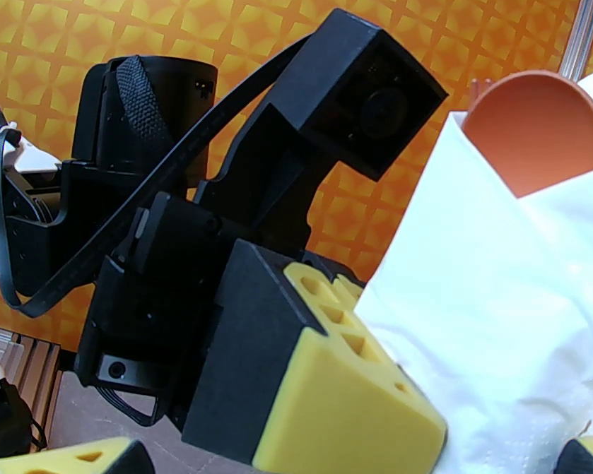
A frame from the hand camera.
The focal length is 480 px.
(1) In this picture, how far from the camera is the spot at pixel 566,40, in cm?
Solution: 73.7 centimetres
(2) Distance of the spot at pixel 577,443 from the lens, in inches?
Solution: 3.1 inches
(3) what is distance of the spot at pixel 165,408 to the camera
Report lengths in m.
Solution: 0.143 metres
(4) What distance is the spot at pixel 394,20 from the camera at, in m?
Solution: 0.661 metres
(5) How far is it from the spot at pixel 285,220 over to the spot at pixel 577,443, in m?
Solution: 0.124 metres
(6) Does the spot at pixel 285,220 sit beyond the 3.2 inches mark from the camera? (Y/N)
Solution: Y
